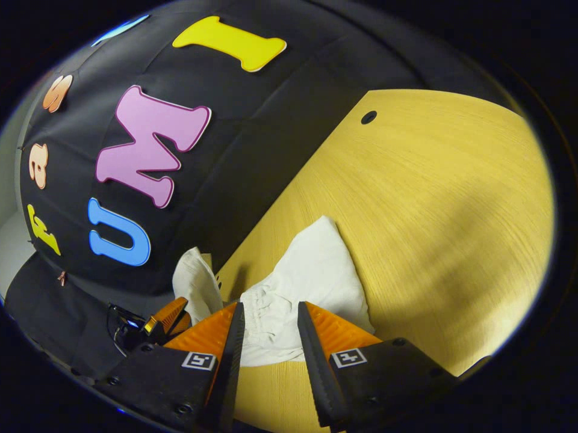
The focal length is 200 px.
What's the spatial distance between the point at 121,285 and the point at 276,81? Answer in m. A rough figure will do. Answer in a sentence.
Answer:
They're about 1.22 m apart.
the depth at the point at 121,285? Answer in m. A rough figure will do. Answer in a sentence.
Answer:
The point at 121,285 sits about 0.66 m away.
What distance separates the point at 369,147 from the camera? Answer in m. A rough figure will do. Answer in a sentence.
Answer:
Its depth is about 0.37 m.
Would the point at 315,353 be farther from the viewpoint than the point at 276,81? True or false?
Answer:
False.
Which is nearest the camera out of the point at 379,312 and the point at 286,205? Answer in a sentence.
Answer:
The point at 379,312 is closer.
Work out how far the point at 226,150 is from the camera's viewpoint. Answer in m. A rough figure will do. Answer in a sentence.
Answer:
That's 0.48 m.
